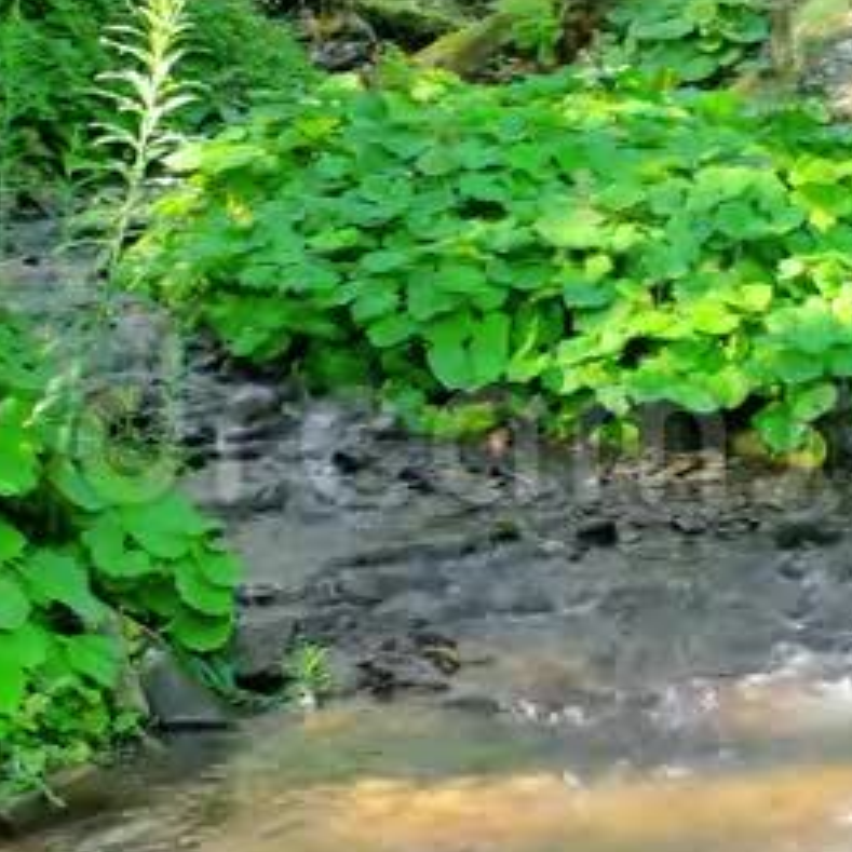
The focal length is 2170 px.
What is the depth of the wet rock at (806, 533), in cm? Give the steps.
Edges: (771, 537), (841, 529)
Physical span ≈ 24.6 cm
Apparent span = √((841 − 771)² + (537 − 529)²) = 70 px
Distance from the camera = focal length × physical span ÷ apparent span = 2170 × 24.6 ÷ 70 = 762.6 cm
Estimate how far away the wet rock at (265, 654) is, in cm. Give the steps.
Edges: (265, 616), (265, 685)
Physical span ≈ 19.8 cm
Apparent span = 685 − 616 = 69 px
Distance from the camera = focal length × physical span ÷ apparent span = 2170 × 19.8 ÷ 69 = 622.7 cm
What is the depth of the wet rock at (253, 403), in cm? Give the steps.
Edges: (226, 410), (281, 395)
Physical span ≈ 22.6 cm
Apparent span = √((281 − 226)² + (410 − 395)²) = 57 px
Distance from the camera = focal length × physical span ÷ apparent span = 2170 × 22.6 ÷ 57 = 860.4 cm
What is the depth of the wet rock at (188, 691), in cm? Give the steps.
Edges: (141, 659), (223, 727)
Physical span ≈ 28.2 cm
Apparent span = √((223 − 141)² + (727 − 659)²) = 107 px
Distance from the camera = focal length × physical span ÷ apparent span = 2170 × 28.2 ÷ 107 = 571.9 cm
